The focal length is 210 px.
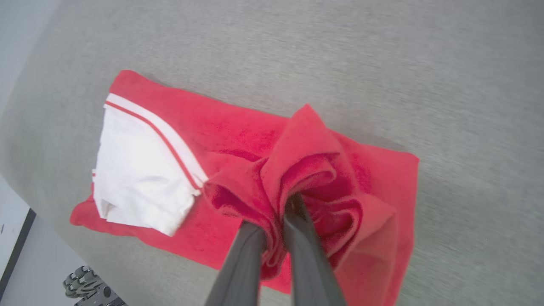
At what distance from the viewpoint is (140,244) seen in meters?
0.235

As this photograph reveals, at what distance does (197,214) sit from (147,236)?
0.217ft

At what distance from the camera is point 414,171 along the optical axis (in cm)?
15.9

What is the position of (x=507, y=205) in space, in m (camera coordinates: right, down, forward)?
(0.173, 0.038, 0.145)

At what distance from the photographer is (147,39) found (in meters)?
0.290

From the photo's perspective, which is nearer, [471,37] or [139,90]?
[471,37]

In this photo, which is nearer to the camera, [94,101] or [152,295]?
[152,295]

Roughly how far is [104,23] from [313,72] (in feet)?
1.255

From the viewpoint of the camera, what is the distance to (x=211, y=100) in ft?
0.704

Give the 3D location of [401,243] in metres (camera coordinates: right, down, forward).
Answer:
(0.094, 0.066, 0.150)

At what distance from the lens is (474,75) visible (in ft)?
0.565

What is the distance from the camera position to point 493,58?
172 millimetres

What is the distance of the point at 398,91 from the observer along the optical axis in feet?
0.603

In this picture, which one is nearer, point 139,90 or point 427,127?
point 427,127

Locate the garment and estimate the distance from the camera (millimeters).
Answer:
(237, 140), 192 millimeters

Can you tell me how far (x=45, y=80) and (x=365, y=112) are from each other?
1.761 feet

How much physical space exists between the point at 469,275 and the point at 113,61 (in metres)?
0.462

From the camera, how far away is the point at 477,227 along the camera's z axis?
147mm
